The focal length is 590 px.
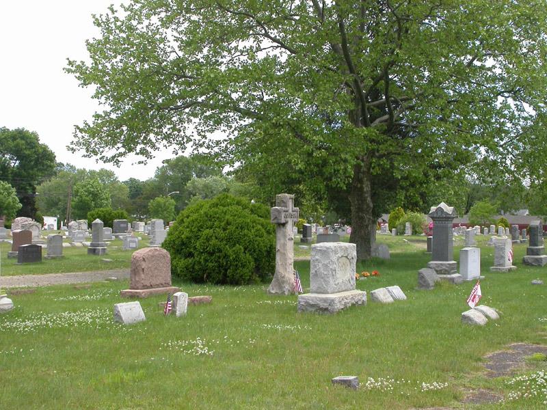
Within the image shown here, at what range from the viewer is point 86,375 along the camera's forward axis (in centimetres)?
671

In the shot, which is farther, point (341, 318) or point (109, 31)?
point (109, 31)

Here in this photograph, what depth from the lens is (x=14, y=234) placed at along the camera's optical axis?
1118 inches

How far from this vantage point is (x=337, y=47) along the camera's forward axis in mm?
22594

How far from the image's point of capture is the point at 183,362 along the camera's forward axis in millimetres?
7277

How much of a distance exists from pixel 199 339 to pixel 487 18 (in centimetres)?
1520

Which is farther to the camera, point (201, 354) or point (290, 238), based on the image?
point (290, 238)

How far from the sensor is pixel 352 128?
62.9 ft

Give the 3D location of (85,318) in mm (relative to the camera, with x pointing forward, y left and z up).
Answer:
(10281, 3265, -1973)

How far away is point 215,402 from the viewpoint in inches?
229

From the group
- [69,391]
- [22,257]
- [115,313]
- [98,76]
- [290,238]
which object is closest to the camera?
[69,391]

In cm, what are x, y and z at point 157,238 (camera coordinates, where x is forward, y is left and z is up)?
(3372, 659, -192)

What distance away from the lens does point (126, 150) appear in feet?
72.6

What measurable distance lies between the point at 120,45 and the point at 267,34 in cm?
532

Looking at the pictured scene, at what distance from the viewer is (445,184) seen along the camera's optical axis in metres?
20.6

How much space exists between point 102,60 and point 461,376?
17.8 metres

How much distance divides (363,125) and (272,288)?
414 inches

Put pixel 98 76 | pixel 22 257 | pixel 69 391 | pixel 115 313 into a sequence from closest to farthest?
pixel 69 391, pixel 115 313, pixel 98 76, pixel 22 257

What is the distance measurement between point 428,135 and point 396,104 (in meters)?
4.80

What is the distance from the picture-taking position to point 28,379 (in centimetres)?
655

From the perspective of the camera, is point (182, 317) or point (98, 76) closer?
point (182, 317)

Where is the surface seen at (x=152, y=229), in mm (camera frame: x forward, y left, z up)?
(34625, 7085, -1417)

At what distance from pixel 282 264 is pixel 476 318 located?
5373 mm
